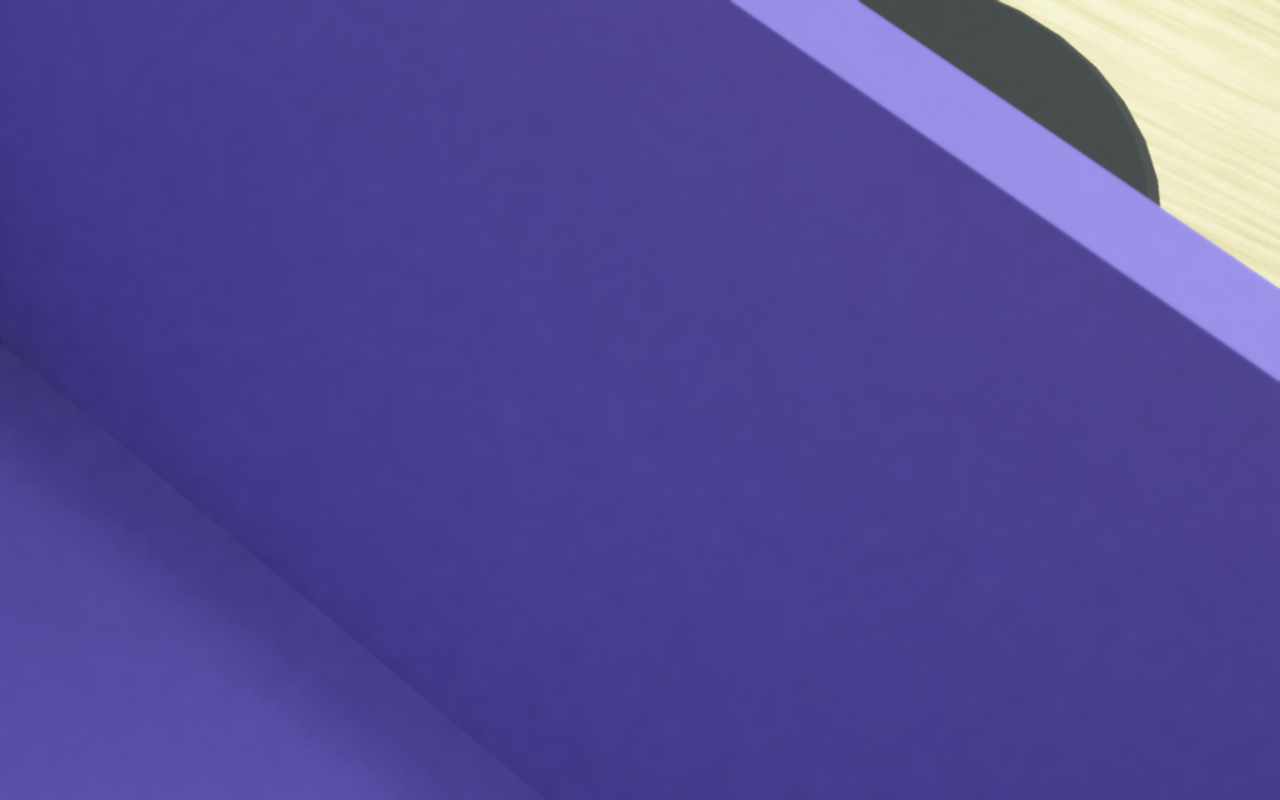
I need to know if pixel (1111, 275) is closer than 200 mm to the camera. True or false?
False
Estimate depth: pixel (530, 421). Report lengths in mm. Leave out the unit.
433
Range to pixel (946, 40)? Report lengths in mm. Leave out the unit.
468
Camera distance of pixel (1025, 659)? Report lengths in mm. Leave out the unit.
377
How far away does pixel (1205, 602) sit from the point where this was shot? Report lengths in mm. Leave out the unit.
341
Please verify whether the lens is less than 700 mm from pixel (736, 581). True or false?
True
